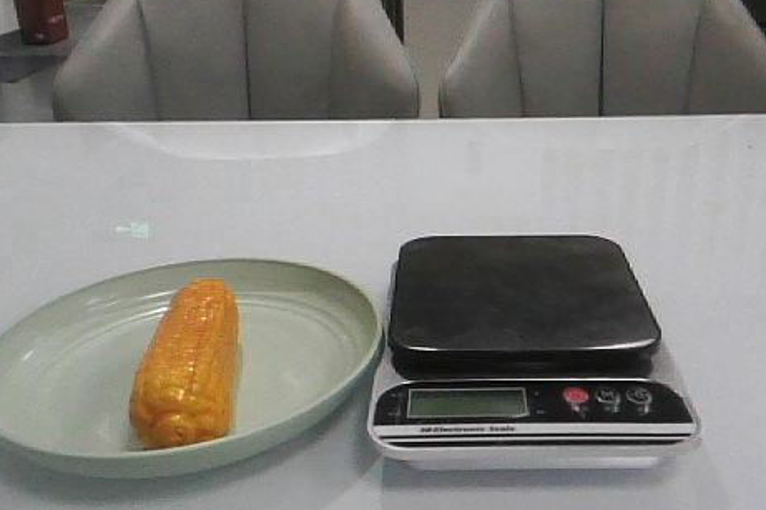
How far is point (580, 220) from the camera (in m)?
0.666
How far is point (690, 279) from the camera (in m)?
0.554
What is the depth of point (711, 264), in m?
0.579
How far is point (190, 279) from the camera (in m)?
0.503
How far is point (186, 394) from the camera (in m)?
0.349
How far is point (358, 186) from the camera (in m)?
0.750
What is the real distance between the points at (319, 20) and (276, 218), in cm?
61.2
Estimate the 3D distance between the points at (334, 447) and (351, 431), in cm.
1.5
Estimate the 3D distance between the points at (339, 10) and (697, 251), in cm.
77.6
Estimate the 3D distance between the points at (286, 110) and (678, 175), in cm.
64.7
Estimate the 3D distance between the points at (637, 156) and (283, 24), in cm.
62.7
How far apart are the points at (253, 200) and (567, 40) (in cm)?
65.8
